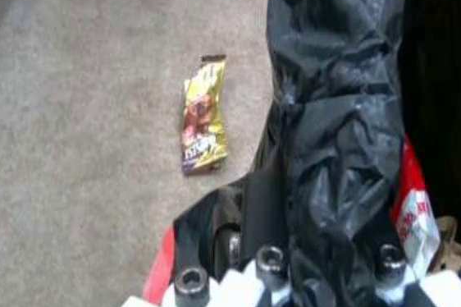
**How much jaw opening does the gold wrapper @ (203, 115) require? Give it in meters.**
about 0.069 m

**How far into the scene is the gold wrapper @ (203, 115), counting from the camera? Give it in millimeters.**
about 679 mm

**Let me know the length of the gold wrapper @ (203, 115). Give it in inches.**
about 7.3 in

